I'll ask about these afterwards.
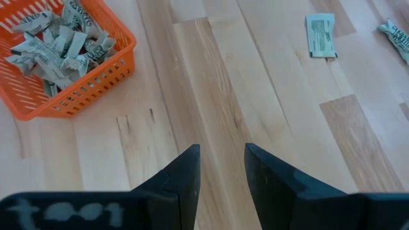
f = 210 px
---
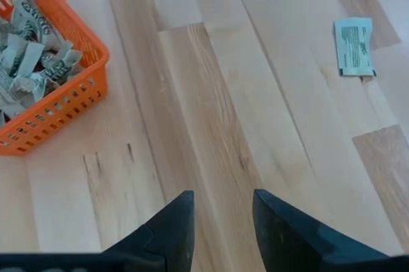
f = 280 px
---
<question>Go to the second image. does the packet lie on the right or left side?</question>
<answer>Right</answer>
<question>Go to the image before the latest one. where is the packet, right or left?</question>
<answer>Right</answer>
